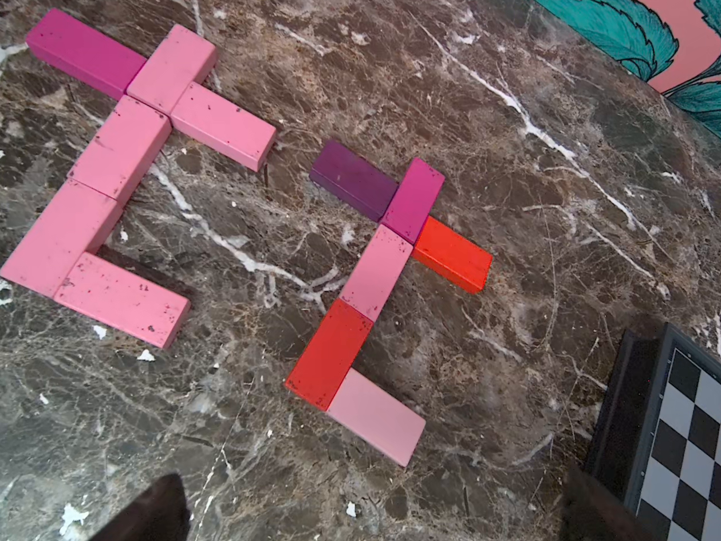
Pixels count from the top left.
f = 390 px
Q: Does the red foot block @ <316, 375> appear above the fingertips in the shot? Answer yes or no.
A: Yes.
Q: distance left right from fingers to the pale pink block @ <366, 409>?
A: It's 0.5 centimetres left.
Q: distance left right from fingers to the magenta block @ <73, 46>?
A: It's 18.8 centimetres left.
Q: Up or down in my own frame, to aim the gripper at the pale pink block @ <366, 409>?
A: The gripper should go down.
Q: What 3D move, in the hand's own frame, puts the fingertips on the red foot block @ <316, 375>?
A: Shift 3.5 centimetres left, 7.2 centimetres down and 12.3 centimetres forward.
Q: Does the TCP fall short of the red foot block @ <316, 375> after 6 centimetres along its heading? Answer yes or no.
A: Yes
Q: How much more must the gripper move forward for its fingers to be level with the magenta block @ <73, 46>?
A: 20.9 centimetres in the pointing direction.
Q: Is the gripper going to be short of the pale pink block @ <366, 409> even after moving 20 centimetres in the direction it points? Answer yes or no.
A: No
